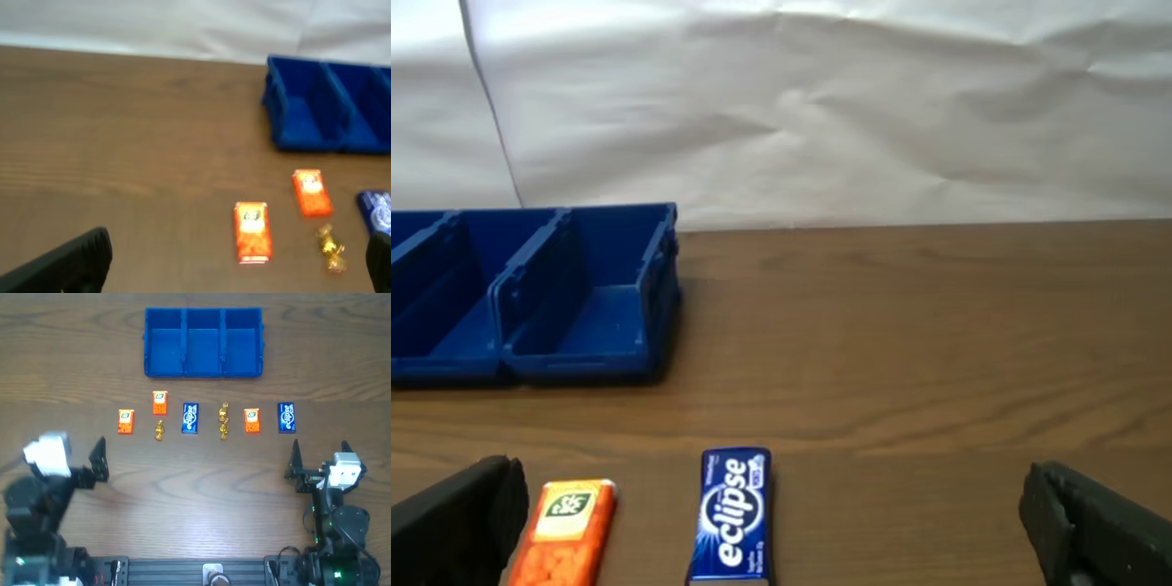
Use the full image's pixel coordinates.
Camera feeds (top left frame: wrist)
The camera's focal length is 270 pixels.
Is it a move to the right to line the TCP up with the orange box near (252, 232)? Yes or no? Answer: Yes
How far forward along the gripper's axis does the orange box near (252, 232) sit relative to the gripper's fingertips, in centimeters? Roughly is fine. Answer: 16
